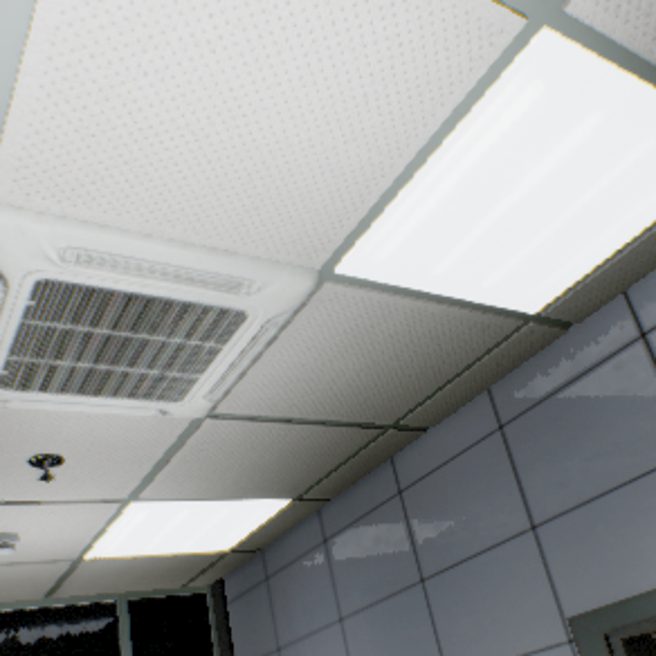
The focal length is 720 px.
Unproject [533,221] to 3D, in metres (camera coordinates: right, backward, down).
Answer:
(0.66, -2.32, -0.33)

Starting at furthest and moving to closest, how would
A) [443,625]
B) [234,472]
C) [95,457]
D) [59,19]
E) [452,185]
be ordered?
[234,472]
[443,625]
[95,457]
[452,185]
[59,19]

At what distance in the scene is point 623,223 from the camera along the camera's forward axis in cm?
242

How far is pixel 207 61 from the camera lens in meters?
1.62

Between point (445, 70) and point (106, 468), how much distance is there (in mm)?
2370

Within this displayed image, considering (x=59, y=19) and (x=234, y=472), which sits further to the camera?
(x=234, y=472)

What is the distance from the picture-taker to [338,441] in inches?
141

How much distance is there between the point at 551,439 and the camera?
9.89 feet

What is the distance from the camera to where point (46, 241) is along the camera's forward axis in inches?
75.6

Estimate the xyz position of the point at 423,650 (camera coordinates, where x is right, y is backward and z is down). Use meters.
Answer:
(0.49, -3.49, 1.66)

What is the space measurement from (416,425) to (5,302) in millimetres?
2116

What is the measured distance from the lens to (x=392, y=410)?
337 cm

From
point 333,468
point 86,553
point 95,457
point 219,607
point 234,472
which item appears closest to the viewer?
point 95,457

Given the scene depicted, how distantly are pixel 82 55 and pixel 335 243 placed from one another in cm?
90

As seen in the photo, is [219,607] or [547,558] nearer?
[547,558]

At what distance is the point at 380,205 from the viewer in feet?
7.00

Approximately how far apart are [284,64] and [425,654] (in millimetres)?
2943

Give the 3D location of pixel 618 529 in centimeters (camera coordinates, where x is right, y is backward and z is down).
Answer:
(114, -267, 79)

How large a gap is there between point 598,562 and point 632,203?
1391 mm

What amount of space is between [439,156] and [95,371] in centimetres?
133

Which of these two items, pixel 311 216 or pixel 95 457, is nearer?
pixel 311 216

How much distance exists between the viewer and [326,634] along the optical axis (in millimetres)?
4226

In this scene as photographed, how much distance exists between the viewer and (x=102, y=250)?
1.99 metres
